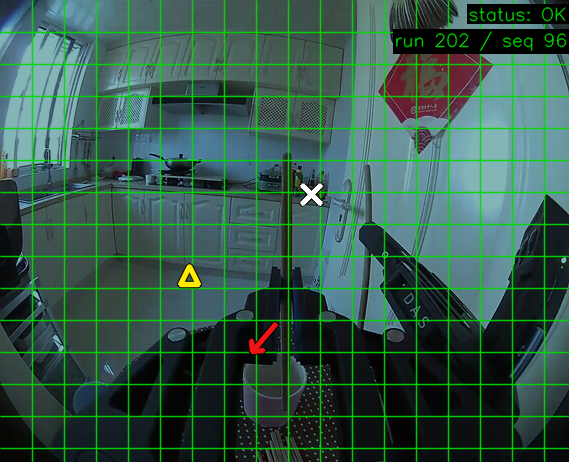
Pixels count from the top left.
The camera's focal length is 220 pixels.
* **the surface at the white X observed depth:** 187 cm
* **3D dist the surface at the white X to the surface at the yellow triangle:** 128 cm
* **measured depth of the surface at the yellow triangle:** 178 cm
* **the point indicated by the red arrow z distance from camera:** 6 cm
